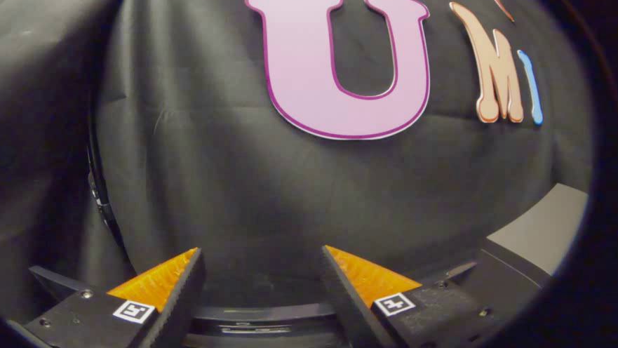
Going by depth from the camera, is the spot at pixel (299,117) the nearer one relative to the spot at pixel (428,151)? (yes/no) Answer: yes
What's the distance from my viewpoint to the spot at pixel (125,167) in mm? Answer: The spot at pixel (125,167) sits 254 mm from the camera.
If you stretched a string from the spot at pixel (263,71) straight to the spot at pixel (125,167), how long would it be in mm? Answer: Taking depth into account, the spot at pixel (263,71) and the spot at pixel (125,167) are 258 mm apart.
How far are the spot at pixel (299,117) and the spot at pixel (330,17) from each other in mm? Answer: The segment joining the spot at pixel (299,117) and the spot at pixel (330,17) has a length of 188 mm.
